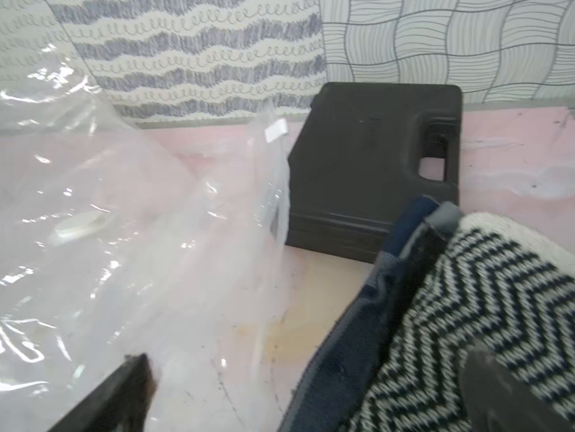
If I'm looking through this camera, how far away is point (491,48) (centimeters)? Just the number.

41.2

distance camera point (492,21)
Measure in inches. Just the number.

15.2

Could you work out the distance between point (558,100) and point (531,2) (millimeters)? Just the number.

151

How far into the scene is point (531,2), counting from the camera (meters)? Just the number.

0.364

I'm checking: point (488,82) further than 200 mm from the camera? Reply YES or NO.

YES

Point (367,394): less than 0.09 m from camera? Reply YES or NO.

NO

